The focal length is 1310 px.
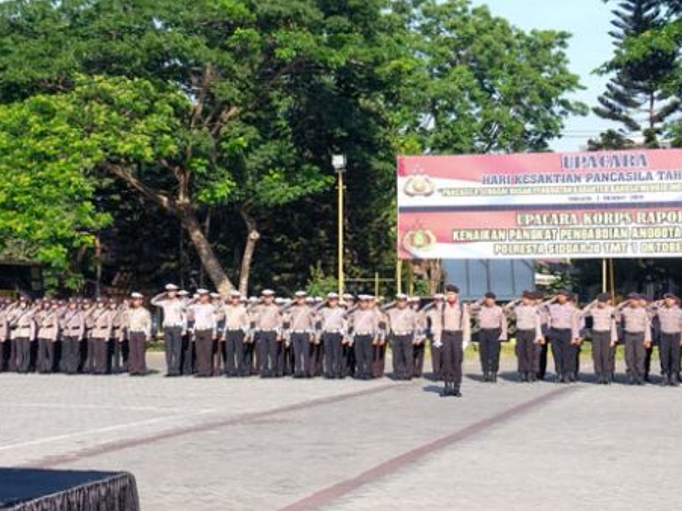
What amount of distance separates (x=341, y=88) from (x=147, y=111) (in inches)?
266

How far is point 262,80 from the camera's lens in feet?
127

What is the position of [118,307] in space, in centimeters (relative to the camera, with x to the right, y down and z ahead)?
(-467, 110, 2742)

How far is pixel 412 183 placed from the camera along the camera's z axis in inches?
1174

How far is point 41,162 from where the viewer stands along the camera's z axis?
3444 cm

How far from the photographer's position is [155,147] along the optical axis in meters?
35.6

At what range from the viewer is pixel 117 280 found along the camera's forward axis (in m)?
45.8

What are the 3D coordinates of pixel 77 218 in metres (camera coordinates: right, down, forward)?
(-6.92, -0.97, 34.25)

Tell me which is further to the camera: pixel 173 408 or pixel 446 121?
pixel 446 121

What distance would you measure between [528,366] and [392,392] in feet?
12.6

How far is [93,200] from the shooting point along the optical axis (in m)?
42.2

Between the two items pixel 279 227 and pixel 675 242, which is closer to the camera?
pixel 675 242

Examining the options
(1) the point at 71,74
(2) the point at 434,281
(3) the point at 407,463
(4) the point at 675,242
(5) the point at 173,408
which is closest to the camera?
(3) the point at 407,463

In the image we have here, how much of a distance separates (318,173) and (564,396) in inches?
782

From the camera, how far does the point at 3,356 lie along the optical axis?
93.3 ft

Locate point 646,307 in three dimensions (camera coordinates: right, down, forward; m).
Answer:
(5.56, 0.95, 24.12)

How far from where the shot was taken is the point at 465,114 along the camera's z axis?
172 ft

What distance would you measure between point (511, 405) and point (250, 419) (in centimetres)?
424

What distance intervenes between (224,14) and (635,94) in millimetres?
27992

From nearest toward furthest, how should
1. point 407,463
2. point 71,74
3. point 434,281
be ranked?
point 407,463, point 71,74, point 434,281

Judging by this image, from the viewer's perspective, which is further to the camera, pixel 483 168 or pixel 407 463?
pixel 483 168

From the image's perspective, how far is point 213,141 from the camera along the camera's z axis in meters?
37.7

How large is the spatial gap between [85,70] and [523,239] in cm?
1441
